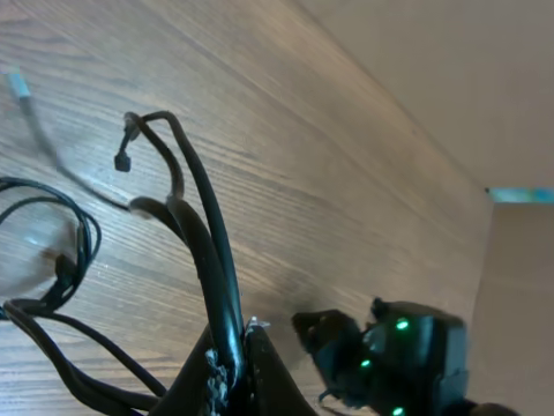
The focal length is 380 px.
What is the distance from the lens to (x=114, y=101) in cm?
40.1

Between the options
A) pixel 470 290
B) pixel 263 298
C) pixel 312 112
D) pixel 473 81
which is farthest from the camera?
pixel 470 290

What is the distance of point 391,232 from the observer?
747 millimetres

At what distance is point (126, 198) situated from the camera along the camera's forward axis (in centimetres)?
41.0

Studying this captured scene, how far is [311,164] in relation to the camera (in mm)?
603

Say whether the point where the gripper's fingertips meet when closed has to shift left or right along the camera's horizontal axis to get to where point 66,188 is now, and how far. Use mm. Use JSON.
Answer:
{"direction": "left", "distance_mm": 208}

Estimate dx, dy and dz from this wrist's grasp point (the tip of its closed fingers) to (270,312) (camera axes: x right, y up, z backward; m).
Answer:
(0.000, -0.119, -0.457)

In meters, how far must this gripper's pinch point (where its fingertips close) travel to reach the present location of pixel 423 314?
0.326

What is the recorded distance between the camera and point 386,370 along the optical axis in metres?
0.394

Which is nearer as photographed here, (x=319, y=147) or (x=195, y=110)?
(x=195, y=110)

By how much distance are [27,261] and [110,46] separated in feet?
0.801

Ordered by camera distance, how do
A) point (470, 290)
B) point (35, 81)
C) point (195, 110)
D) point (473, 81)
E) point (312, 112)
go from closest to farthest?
point (35, 81) → point (195, 110) → point (312, 112) → point (473, 81) → point (470, 290)

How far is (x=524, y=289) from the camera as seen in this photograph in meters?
0.927

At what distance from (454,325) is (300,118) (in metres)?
0.357

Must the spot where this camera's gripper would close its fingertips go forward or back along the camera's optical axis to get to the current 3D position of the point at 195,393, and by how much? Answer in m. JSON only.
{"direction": "back", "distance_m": 0.036}

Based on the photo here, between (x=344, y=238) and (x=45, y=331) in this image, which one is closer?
(x=45, y=331)

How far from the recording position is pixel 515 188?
3.204 feet

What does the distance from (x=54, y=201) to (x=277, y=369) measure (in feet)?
1.222

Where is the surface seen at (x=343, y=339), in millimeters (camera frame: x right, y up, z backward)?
(77, -155, -451)

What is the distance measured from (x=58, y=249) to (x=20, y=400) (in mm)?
151

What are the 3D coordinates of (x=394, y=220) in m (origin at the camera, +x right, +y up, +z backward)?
(0.226, -0.024, -0.753)

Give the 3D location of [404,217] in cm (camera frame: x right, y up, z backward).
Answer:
(25.3, -2.0, -77.6)

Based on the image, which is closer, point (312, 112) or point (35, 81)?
point (35, 81)

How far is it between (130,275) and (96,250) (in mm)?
50

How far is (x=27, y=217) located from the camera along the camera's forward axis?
346 mm

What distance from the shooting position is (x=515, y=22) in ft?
1.729

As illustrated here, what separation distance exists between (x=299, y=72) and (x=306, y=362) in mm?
455
